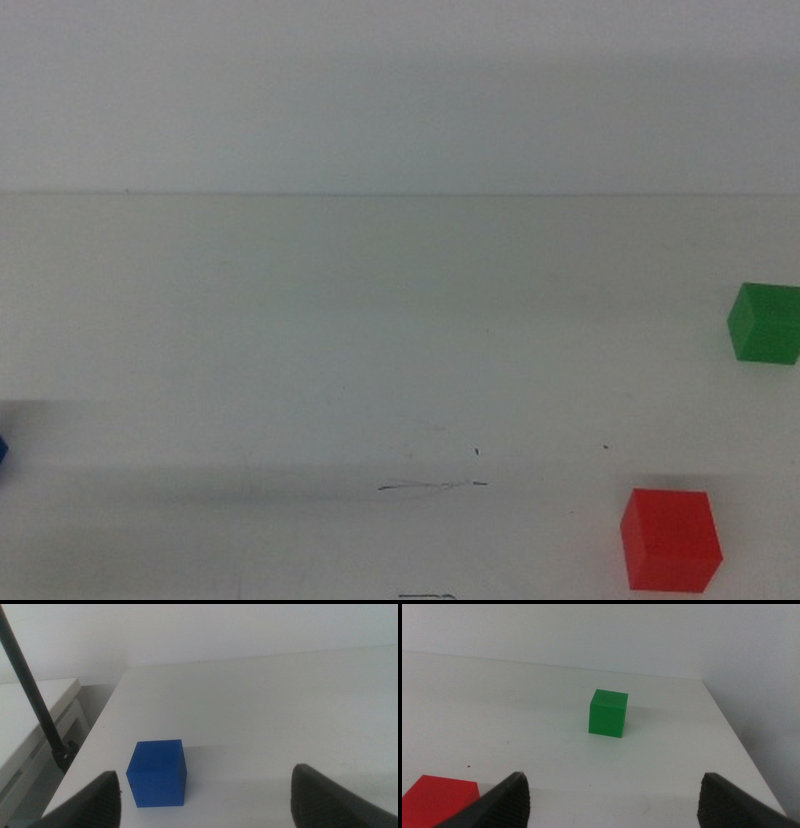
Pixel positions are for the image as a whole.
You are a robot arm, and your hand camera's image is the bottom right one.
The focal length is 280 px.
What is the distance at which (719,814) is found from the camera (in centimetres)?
10.0

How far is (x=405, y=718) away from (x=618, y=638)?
405 millimetres

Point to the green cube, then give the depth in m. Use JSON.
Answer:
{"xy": [607, 712], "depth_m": 0.396}

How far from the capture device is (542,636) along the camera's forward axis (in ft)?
1.95

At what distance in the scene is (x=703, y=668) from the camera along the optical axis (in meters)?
0.62

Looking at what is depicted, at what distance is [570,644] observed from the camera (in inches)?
23.70

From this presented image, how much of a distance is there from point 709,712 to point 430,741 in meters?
0.45

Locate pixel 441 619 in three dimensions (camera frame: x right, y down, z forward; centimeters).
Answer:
(-32.8, -19.8, 58.1)

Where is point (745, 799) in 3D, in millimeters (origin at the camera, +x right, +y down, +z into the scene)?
(47, 27, 91)

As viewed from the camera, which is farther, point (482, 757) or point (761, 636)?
point (761, 636)

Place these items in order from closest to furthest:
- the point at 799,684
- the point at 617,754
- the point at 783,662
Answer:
the point at 617,754 < the point at 799,684 < the point at 783,662

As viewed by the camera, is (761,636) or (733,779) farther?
(761,636)

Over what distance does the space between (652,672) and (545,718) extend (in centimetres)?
29.4

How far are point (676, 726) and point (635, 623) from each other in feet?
0.79

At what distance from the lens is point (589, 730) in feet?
1.38

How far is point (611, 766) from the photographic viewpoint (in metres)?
0.36

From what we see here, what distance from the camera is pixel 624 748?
396mm

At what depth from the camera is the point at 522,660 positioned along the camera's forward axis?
2.050 ft
